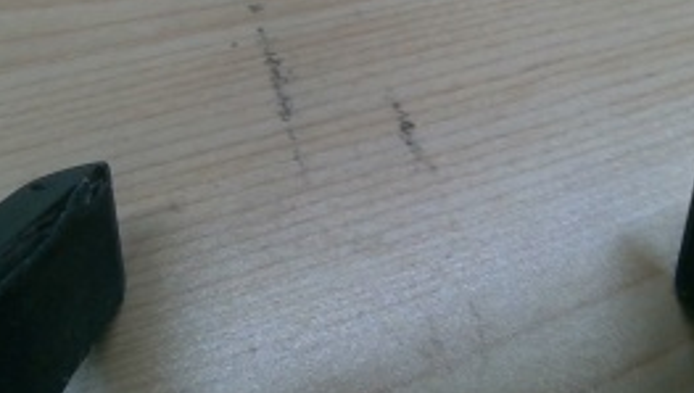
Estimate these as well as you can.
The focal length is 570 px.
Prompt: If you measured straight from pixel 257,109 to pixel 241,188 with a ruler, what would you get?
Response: Approximately 1.7 centimeters

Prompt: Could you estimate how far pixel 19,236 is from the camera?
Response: Approximately 6.4 centimeters

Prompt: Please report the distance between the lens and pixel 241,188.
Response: Approximately 10.5 centimeters

